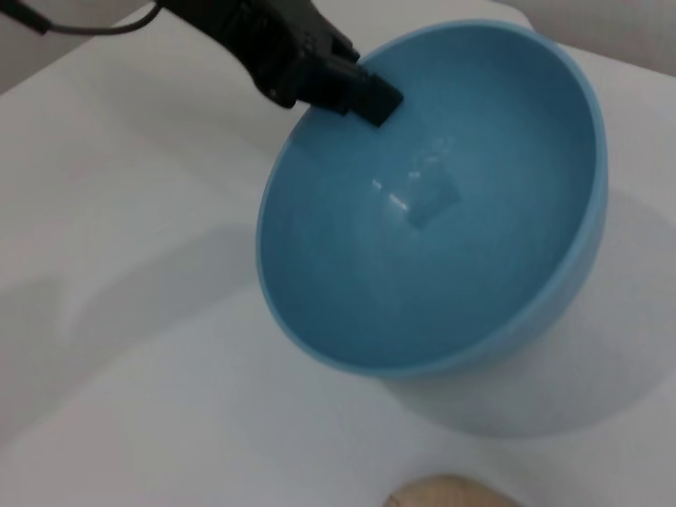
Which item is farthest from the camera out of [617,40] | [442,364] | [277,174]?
[617,40]

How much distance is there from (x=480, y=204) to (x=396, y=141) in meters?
0.058

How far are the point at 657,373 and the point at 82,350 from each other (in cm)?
32.0

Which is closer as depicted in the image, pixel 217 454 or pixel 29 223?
pixel 217 454

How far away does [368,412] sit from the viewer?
31.4 cm

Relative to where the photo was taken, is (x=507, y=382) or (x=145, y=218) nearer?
(x=507, y=382)

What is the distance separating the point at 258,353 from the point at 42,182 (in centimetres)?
29.8

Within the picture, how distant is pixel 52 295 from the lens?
0.441 m

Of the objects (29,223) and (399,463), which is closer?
(399,463)

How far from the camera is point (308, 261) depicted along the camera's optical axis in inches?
13.02

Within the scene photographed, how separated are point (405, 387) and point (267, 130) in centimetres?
26.1

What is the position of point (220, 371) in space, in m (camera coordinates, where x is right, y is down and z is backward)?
(-0.070, 0.065, -0.357)

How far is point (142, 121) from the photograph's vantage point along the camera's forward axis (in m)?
0.562

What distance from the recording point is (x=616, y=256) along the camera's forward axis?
333 millimetres

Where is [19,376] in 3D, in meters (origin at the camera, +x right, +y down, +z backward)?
(-0.201, 0.075, -0.398)

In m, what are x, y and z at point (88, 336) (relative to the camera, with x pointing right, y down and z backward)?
(-0.161, 0.051, -0.405)

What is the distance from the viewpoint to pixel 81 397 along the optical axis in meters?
0.373

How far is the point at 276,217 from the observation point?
0.329 metres

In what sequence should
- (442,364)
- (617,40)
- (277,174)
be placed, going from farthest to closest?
(617,40)
(277,174)
(442,364)

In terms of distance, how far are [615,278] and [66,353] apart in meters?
0.322

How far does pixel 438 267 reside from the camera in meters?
0.334

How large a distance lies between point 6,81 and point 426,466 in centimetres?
76.8

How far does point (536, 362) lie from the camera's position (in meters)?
0.305
